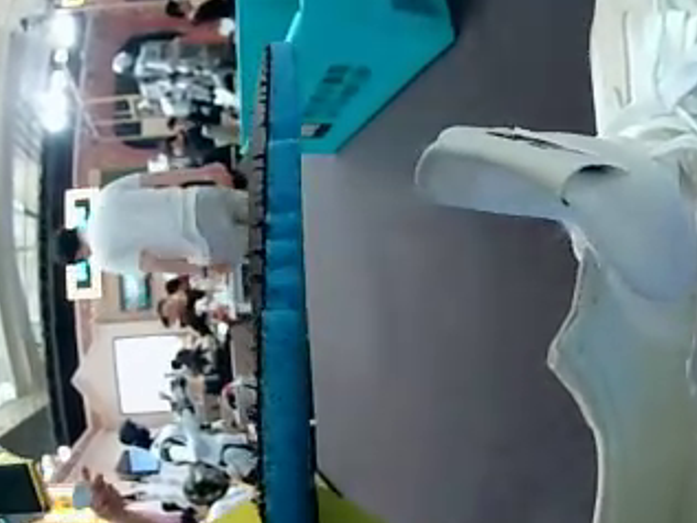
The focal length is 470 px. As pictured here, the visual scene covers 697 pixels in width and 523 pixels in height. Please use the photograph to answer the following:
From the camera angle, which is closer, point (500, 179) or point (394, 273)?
point (500, 179)

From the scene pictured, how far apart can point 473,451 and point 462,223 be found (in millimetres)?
204

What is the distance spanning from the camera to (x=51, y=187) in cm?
568.3

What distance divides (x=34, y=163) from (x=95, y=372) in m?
3.260

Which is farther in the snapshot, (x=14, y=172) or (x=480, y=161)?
(x=14, y=172)

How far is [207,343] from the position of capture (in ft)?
10.953

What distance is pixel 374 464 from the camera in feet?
1.973

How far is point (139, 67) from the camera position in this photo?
3949 mm

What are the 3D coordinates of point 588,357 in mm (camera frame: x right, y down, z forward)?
(85, 30, 144)

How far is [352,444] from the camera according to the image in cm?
68.4

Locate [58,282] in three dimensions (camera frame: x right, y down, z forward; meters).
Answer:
(-4.272, 0.202, 5.899)

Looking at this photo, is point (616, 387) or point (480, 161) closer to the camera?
point (480, 161)

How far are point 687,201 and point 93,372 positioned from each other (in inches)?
281.96

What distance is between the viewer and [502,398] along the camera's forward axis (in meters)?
0.348

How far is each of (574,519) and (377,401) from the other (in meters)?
0.360

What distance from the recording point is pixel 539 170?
88 millimetres

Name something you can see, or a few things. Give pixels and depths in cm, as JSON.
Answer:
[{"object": "white shoe", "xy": [684, 330], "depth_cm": 13.7}]

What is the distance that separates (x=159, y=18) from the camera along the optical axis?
5.169m
